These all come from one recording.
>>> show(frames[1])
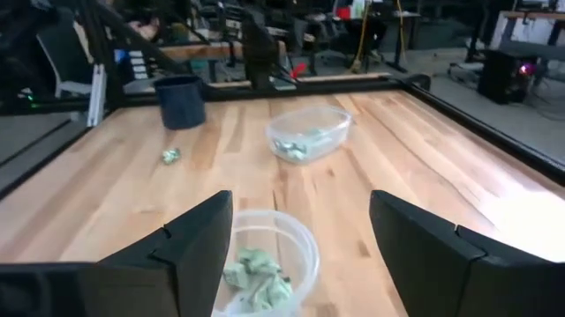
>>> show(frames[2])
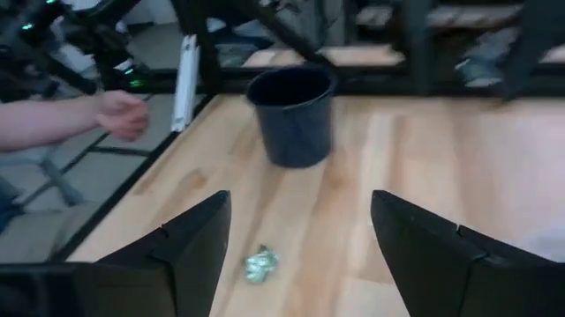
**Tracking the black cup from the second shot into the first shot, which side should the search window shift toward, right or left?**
left

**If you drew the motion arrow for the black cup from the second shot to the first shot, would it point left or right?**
left

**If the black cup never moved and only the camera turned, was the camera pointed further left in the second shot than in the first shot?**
yes

